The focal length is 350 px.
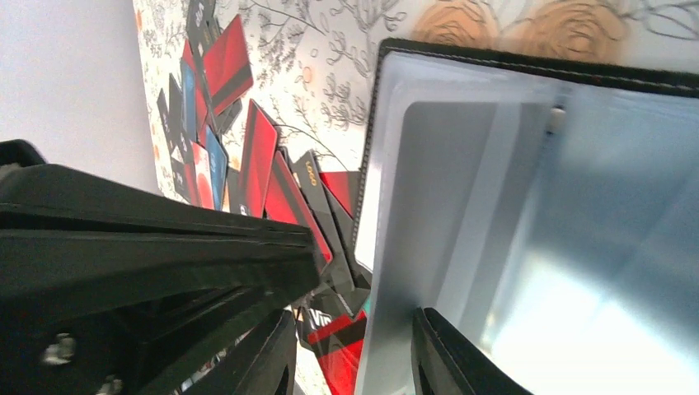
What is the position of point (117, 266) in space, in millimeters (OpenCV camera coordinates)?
(-52, 15, 79)

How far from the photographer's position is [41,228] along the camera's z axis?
86mm

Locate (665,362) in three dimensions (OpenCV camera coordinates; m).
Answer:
(0.082, 0.042, 0.092)

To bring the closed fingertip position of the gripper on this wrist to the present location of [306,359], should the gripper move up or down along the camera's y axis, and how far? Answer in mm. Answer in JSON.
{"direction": "down", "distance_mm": 90}

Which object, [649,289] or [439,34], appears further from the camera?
[439,34]

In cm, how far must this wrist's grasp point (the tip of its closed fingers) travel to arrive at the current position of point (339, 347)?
14.6

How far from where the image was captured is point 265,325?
80mm

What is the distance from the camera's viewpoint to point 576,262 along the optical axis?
0.105 m

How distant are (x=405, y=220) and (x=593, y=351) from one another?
74 mm

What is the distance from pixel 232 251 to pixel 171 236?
1.5cm

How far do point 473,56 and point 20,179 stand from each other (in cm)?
13.8

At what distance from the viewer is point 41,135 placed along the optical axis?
1.828 feet

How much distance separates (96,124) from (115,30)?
0.158 metres

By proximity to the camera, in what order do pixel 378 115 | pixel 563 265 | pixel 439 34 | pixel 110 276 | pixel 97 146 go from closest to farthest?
pixel 110 276 → pixel 563 265 → pixel 439 34 → pixel 378 115 → pixel 97 146

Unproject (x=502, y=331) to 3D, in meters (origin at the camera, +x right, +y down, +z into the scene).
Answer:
(0.056, 0.048, 0.130)

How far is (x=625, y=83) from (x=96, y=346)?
0.151m

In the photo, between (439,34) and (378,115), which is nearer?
(439,34)

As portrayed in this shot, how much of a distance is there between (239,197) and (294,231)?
23.7 centimetres

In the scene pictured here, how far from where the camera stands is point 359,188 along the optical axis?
0.181 metres

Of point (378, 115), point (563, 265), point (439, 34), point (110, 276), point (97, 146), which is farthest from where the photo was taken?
point (97, 146)

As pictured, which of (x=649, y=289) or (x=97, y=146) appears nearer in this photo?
(x=649, y=289)

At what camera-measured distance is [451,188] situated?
0.306ft

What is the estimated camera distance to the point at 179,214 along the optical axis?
0.095 metres

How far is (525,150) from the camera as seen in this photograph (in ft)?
0.338

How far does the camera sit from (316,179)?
21.1cm

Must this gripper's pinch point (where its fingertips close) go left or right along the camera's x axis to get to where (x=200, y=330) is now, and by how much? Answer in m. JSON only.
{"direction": "left", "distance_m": 0.046}

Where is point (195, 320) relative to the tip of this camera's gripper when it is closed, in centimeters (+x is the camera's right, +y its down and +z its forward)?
(-5.0, 0.3, 1.2)
